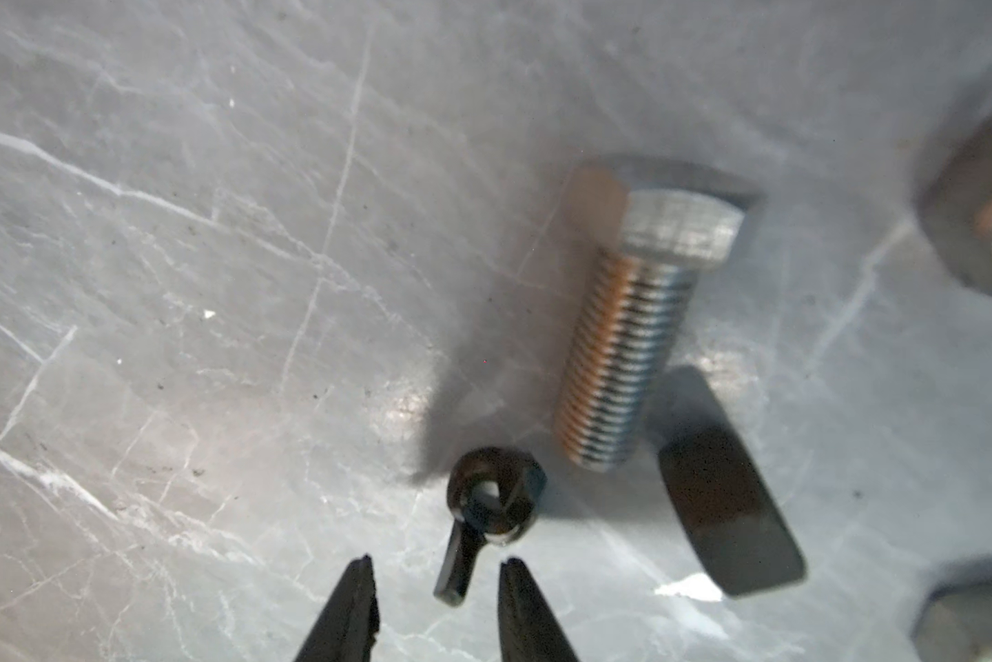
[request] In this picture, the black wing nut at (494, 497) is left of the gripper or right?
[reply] Right
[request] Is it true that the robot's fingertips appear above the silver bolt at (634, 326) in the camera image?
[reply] No
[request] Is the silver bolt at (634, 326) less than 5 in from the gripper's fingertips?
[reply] Yes
